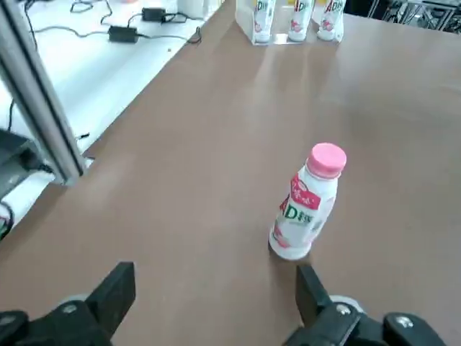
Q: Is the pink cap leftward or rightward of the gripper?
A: right
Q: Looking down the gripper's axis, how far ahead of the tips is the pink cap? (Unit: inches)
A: 6.2 inches
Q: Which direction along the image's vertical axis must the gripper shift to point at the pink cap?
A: up
